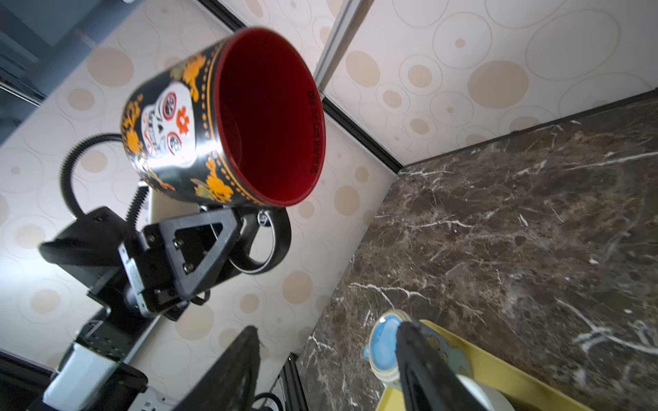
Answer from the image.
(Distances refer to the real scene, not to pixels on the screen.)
Q1. I'd like to know the distance between the spot at pixel (97, 214) and the spot at pixel (136, 326).
A1. Around 12.1 centimeters.

Q2. How far does the spot at pixel (351, 92) lie from the point of view of this shot?
A2. Around 73.2 centimeters.

Q3. Estimate the camera's range to the spot at pixel (136, 326).
A3. Around 25.5 centimeters.

Q4. Distance from camera: which is greater, the spot at pixel (300, 357) or the spot at pixel (97, 214)?
A4. The spot at pixel (300, 357).

Q5. quick q: the spot at pixel (177, 340) farther from cam than the spot at pixel (470, 228)? True or false?
A5. True.

